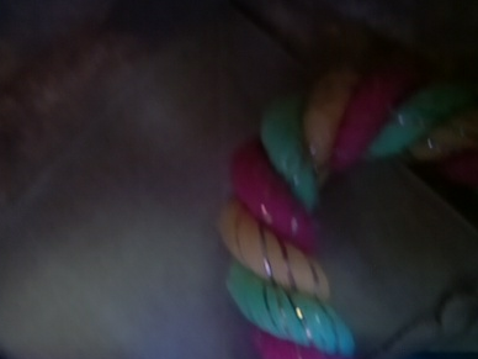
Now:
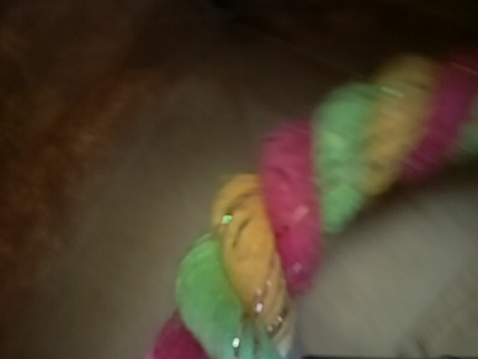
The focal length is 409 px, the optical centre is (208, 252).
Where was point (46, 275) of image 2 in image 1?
out of view
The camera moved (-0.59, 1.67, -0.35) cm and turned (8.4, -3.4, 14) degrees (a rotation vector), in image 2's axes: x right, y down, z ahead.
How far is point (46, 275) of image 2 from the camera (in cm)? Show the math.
Match in image 1: out of view, so can't triangulate
Depth ≈ 11.0 cm
